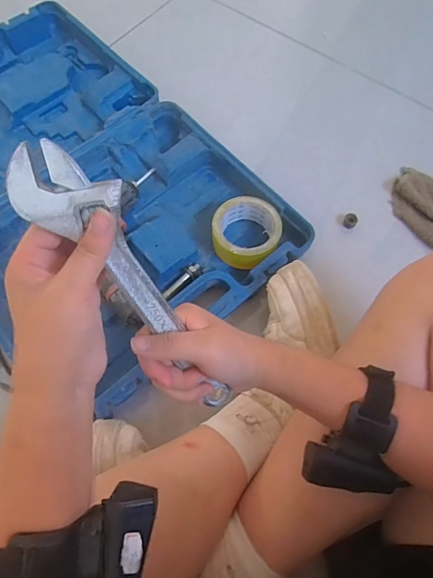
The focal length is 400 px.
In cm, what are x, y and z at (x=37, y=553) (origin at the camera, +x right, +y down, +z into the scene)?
(-10.0, 14.7, 22.5)

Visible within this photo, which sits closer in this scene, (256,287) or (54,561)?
(54,561)

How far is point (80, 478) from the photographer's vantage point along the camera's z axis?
0.255m

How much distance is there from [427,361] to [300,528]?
19.1 centimetres

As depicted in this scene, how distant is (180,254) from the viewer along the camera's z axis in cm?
59.4

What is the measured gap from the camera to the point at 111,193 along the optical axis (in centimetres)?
25.2

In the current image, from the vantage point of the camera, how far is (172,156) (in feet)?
2.126

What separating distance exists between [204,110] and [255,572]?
709 mm

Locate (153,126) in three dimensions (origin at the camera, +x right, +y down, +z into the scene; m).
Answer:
(-0.111, -0.287, 0.703)

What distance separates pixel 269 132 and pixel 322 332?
40.5cm

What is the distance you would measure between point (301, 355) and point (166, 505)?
0.181m

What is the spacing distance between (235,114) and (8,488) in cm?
67.8

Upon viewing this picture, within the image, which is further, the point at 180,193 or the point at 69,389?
the point at 180,193

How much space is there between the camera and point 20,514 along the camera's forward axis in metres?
0.226

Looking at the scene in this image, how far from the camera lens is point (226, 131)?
73.6cm

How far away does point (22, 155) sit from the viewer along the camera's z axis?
0.233 meters

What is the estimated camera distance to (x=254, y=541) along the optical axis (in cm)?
38.4

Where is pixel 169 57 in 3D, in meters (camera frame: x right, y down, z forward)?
(-0.096, -0.468, 0.802)

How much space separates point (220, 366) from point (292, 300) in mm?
213

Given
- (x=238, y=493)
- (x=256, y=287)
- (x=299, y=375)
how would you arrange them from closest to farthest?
(x=299, y=375), (x=238, y=493), (x=256, y=287)

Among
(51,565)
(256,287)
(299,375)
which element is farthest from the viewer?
(256,287)

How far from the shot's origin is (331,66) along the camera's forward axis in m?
0.759

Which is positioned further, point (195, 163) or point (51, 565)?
point (195, 163)
